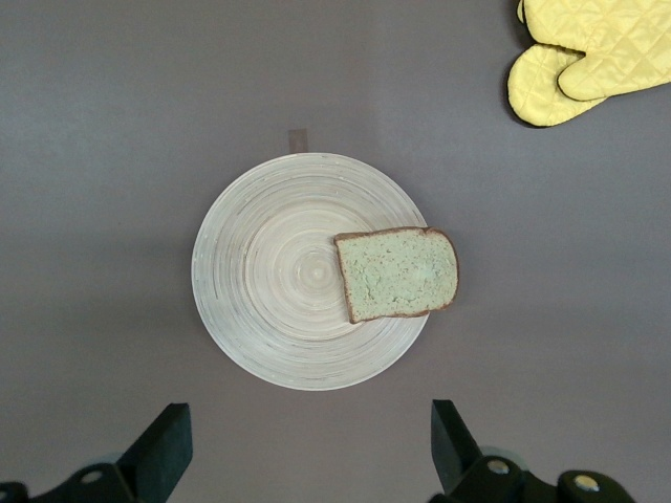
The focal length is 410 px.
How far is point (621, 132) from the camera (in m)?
0.52
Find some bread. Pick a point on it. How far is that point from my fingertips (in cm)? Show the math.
Where the fingertips would meet: at (313, 409), depth ≈ 16.4 cm
Bread: at (399, 271), depth ≈ 49.4 cm
Forward = object depth - fingertip depth = 49.4 - 16.4 = 33.0 cm
Right of the fingertips ≈ 8.5 cm
Down from the fingertips ≈ -4.3 cm
Total distance = √(forward² + right² + down²) = √(33.0² + 8.5² + (-4.3)²) = 34.3 cm
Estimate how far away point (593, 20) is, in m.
0.47
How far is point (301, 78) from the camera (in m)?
0.50
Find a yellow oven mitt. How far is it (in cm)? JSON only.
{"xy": [623, 36], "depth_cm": 47.8}
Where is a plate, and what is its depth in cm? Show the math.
Position in the image: (266, 280)
Opposite edges: (306, 153), (311, 389)
Size in the image = √((311 - 306)² + (389 - 153)²) = 236 px
True size ≈ 29.8 cm
Distance = focal length × true size / size in the image = 410 × 29.8 / 236 = 51.8 cm
